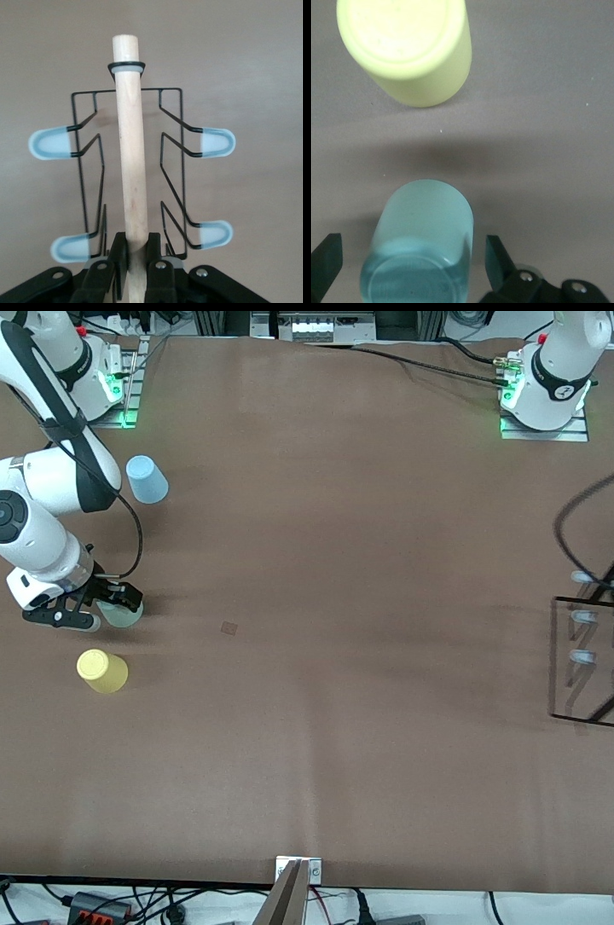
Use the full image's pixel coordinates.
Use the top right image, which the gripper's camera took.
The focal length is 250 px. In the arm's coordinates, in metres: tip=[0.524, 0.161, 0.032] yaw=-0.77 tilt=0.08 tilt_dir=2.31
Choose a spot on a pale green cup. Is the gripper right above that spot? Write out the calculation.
Pale green cup: pixel (412, 47)
Where the gripper would land: (416, 241)
Error right in the image ≈ 0.007 m
Error up in the image ≈ 0.111 m
Image right, in the arm's axes = (cos(yaw), sin(yaw)) = (cos(-0.77), sin(-0.77)) = (0.718, -0.696)
Image up, in the arm's axes = (-sin(yaw), cos(yaw)) = (0.696, 0.718)
Move = error right * image right + error up * image up = 0.007 * (0.718, -0.696) + 0.111 * (0.696, 0.718) = (0.082, 0.075) m
Target = tip + move = (0.524, 0.161) + (0.082, 0.075) = (0.606, 0.236) m
Distance to move = sqrt(0.082^2 + 0.075^2) = 0.111 m
Lined up (within 0.02 m)? 0.111 >= 0.02, so no
